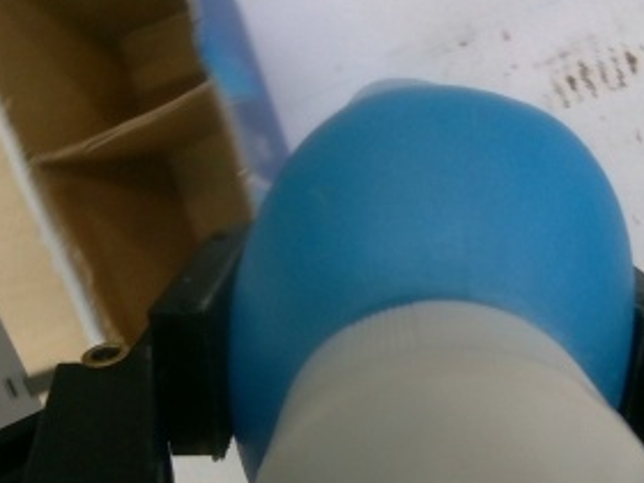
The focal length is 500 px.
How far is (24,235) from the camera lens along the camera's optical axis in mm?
446

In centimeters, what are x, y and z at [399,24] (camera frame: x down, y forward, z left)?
(-16.1, 36.7, -5.8)

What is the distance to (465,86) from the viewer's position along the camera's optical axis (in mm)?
370

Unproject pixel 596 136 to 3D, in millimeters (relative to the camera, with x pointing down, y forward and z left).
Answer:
(-79, 366, -208)

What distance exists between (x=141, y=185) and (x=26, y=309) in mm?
210

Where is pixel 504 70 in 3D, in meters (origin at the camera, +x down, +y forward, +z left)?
(-0.128, 0.365, -0.137)

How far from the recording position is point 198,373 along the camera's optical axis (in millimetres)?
78

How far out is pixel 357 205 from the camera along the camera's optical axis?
7.2cm

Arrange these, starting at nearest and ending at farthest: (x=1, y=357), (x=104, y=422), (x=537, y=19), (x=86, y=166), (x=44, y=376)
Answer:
(x=104, y=422) < (x=86, y=166) < (x=537, y=19) < (x=44, y=376) < (x=1, y=357)

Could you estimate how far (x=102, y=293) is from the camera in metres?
0.27

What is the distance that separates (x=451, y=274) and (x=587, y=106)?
362mm

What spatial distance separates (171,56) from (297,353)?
37.0 centimetres

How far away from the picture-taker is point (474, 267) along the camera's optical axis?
0.223 ft

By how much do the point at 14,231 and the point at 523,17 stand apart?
1.481ft

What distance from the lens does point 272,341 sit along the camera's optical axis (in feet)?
0.25

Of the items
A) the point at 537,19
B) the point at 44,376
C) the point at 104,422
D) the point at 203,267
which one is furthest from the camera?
the point at 44,376

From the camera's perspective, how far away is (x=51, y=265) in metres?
0.45

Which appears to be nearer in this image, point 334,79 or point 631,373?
point 631,373

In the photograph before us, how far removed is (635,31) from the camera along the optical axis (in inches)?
13.83

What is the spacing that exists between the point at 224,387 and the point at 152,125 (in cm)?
20.8

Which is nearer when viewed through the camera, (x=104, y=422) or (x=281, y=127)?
(x=104, y=422)

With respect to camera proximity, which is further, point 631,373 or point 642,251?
point 642,251

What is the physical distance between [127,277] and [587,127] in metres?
0.34
